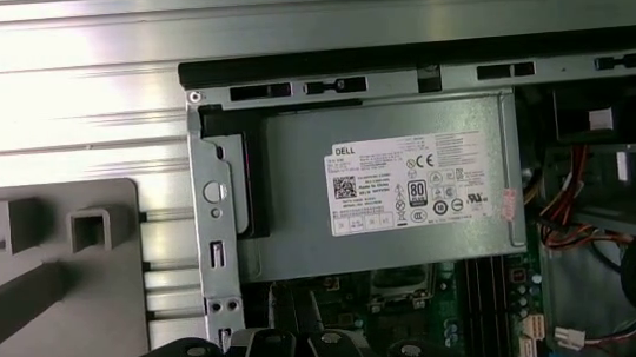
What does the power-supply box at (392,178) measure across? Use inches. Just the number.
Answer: 3.1
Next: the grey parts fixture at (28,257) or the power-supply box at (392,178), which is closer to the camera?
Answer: power-supply box
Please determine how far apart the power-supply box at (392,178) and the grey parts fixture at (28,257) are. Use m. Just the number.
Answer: 0.292
